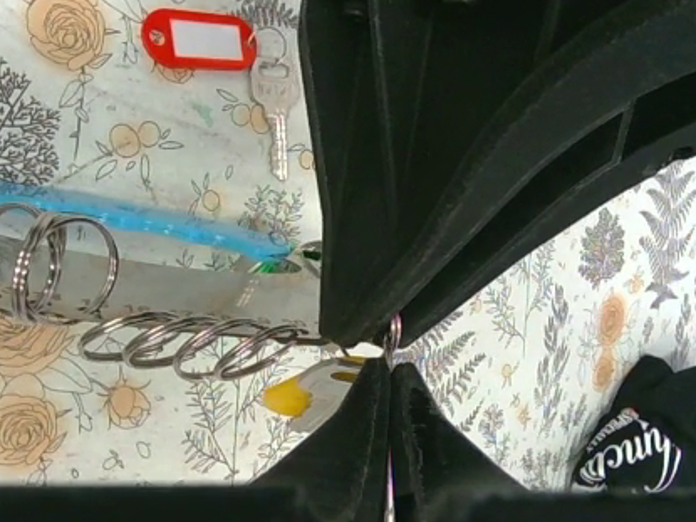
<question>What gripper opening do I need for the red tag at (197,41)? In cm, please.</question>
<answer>2.2 cm</answer>
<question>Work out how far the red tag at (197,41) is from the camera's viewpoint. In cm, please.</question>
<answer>25.8 cm</answer>
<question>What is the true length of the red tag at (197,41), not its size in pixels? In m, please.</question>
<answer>0.046 m</answer>
